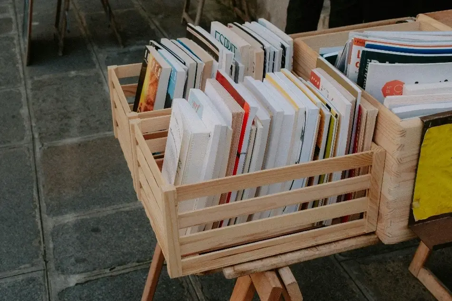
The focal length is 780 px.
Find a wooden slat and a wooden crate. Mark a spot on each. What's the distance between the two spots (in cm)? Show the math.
Wooden slat: at (273, 175), depth ≈ 123.5 cm
Wooden crate: at (251, 231), depth ≈ 125.9 cm
Offset in the image plane ≈ 9.7 cm
Depth offset = 125.9 - 123.5 = 2.4 cm
Distance = sqrt(offset in the image plane^2 + depth offset^2) = sqrt(9.7^2 + 2.4^2) = 10.0 cm
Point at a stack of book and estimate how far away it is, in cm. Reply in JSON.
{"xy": [264, 134], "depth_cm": 126.2}
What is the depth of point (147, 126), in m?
1.362
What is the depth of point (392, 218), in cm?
129.0
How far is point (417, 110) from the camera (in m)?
1.283
